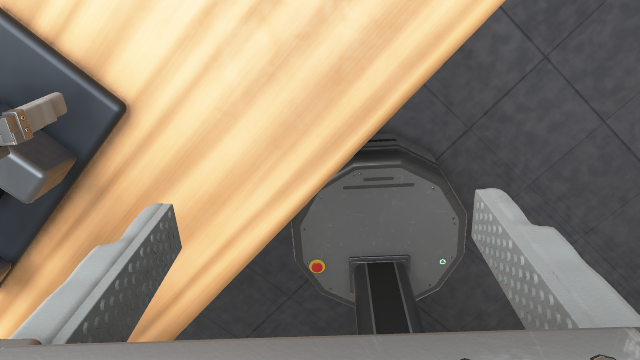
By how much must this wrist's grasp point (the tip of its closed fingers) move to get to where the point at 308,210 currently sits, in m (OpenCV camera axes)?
(-0.034, 0.072, 1.066)

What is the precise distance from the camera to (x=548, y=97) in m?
1.35

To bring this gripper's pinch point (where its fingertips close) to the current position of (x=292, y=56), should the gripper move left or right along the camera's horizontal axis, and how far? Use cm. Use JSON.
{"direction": "left", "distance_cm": 3.2}

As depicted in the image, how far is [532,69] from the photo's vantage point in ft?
4.32

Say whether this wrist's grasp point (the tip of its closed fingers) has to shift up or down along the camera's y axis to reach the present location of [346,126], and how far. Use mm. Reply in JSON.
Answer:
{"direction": "up", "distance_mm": 79}

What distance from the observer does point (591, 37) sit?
127.6 cm

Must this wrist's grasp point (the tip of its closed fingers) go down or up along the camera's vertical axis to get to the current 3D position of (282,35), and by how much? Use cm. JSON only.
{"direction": "up", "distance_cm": 17.6}

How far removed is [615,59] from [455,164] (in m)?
0.55

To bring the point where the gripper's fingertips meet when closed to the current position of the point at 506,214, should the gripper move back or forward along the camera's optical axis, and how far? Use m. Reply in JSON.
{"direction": "back", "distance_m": 0.026}

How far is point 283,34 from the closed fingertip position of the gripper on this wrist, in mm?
367

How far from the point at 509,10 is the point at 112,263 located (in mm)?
1381

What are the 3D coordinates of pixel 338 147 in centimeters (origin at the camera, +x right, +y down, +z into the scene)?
(2.3, -4.0, 53.2)

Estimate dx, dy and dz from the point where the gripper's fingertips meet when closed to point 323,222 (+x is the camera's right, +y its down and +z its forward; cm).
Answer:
(0.9, 10.7, 107.9)

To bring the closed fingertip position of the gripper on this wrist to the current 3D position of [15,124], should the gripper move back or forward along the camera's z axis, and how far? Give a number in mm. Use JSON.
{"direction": "forward", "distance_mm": 188}

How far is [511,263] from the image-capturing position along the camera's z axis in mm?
126

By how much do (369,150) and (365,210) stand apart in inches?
6.74

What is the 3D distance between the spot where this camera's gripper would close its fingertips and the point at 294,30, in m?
0.37

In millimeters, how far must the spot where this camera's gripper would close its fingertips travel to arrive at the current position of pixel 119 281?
73

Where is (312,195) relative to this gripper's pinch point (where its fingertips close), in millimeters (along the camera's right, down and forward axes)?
(-11, 5, 402)

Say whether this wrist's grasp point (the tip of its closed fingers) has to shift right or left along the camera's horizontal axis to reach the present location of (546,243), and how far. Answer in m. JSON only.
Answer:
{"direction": "right", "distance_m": 0.061}
